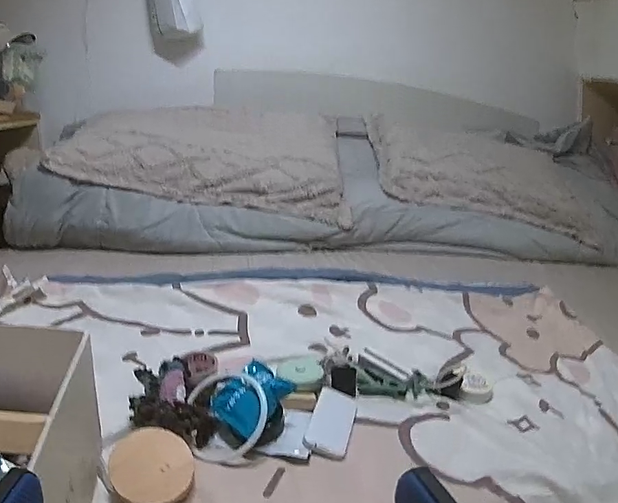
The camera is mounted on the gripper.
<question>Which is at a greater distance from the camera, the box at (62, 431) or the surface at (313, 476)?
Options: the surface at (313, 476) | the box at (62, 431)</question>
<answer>the surface at (313, 476)</answer>
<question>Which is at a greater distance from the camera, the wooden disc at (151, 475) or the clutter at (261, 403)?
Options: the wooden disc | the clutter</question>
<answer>the clutter</answer>
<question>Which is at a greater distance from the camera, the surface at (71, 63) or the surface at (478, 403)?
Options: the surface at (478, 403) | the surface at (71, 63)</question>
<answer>the surface at (71, 63)</answer>
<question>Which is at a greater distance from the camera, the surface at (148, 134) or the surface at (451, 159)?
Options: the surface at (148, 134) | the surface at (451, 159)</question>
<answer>the surface at (451, 159)</answer>
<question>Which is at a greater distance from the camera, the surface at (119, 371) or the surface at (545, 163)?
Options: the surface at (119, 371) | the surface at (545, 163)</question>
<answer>the surface at (545, 163)</answer>
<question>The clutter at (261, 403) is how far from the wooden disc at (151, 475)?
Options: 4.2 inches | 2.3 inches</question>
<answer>4.2 inches</answer>
